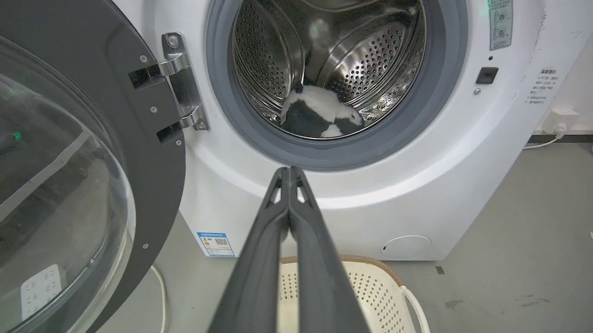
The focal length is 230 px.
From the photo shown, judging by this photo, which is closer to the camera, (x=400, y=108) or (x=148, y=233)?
(x=148, y=233)

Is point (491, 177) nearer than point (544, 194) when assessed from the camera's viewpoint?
Yes

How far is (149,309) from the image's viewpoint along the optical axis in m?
0.526

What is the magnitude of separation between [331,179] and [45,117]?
0.378 m

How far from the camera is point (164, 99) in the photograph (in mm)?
278

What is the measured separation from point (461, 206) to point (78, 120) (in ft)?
1.880

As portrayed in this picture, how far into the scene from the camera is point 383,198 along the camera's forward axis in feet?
1.365

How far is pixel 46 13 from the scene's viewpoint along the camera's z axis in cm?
17.3

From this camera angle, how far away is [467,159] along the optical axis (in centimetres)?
34.6

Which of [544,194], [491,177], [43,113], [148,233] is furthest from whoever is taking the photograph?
[544,194]

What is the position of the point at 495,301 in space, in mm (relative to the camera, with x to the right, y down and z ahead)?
(465, 325, 489)

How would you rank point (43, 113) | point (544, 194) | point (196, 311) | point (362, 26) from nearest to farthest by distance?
1. point (43, 113)
2. point (196, 311)
3. point (362, 26)
4. point (544, 194)

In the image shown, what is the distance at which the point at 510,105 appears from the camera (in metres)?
0.290

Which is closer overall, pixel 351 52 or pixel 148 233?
pixel 148 233

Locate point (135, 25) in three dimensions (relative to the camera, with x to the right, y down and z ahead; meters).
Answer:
(-0.186, -0.160, 0.259)

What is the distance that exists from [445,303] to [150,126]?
2.226 feet

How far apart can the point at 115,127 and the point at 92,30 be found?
94 millimetres

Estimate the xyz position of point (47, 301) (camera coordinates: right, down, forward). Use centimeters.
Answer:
(-28.0, 16.2, 24.0)

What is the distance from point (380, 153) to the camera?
0.373 meters

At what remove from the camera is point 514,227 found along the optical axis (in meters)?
0.628

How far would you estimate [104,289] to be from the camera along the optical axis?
0.207m

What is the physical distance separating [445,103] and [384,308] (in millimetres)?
401

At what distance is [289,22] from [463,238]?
756mm
